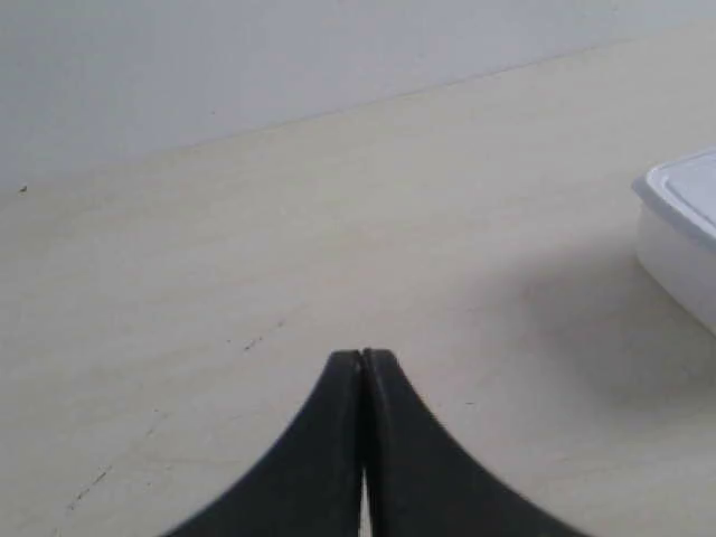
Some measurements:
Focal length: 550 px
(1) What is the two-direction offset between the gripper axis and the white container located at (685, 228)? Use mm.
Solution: right 181 mm, down 29 mm
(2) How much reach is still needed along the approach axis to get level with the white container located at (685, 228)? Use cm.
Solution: 19.2 cm
